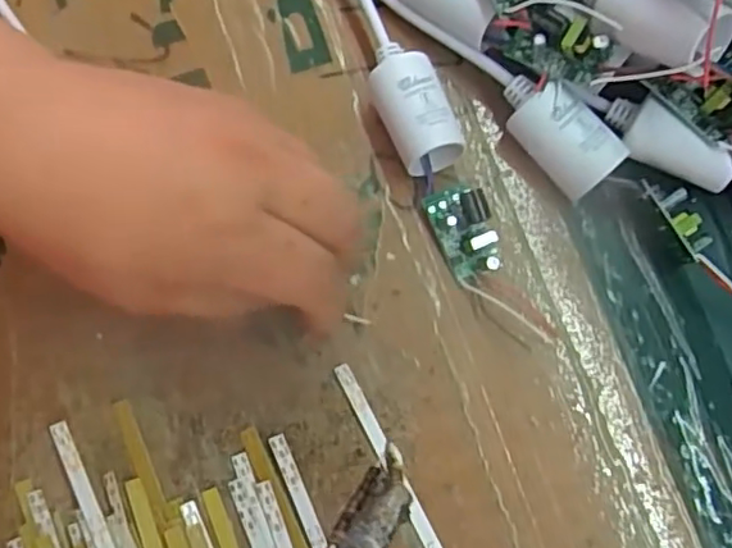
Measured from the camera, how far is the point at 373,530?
216mm

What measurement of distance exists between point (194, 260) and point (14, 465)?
135 millimetres

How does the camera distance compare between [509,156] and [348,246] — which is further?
[509,156]

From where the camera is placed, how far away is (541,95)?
279 millimetres

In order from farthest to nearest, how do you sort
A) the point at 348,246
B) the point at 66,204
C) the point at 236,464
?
the point at 236,464 > the point at 348,246 > the point at 66,204

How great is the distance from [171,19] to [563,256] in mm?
200

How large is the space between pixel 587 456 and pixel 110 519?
0.18m

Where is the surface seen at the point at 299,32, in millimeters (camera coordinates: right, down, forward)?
(-29, -106, 312)

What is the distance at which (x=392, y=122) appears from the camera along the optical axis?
10.99 inches

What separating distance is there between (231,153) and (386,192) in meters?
0.10

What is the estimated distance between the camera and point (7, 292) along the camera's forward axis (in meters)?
0.29

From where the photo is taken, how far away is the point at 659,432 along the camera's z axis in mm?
286

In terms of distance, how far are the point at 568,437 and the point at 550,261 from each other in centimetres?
7.0

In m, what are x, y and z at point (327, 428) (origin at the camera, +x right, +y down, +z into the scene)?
(-0.015, 0.061, 0.283)

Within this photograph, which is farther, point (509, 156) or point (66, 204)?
point (509, 156)

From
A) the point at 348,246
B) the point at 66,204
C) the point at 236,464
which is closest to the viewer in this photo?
the point at 66,204

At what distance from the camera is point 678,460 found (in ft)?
0.94

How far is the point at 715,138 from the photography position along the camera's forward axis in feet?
0.90

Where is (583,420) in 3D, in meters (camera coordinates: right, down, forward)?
(0.086, 0.058, 0.282)

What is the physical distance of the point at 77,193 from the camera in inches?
8.00

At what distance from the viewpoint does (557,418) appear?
0.925 feet

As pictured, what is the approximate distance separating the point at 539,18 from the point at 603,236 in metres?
0.09
